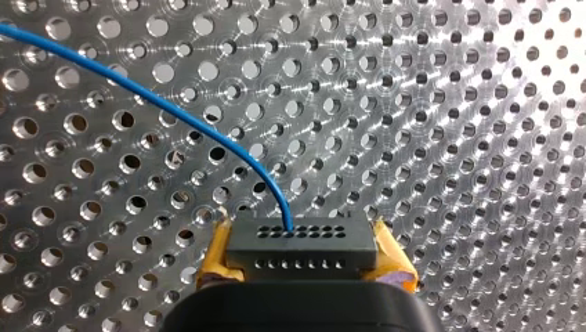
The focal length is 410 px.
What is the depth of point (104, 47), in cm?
18.2
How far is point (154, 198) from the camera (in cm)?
20.1
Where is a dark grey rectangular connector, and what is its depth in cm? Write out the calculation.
Pixel: (326, 251)
Edges: (228, 246), (375, 246)
Span in the image = 375 - 228 = 147 px
True span ~ 4.3 cm
Distance from the camera = focal length * true span / span in the image = 410 * 4.3 / 147 = 12.0 cm
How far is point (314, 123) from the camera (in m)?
0.214
